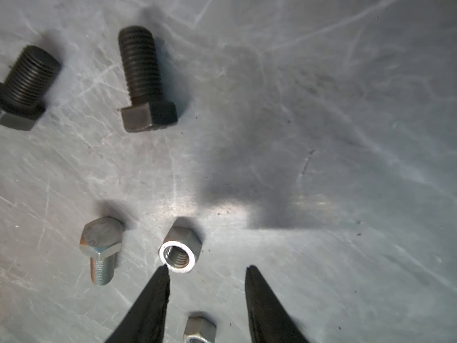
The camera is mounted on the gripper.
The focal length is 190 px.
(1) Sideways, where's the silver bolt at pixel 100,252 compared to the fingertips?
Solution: 6.3 centimetres left
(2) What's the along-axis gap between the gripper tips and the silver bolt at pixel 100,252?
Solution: 2.1 centimetres
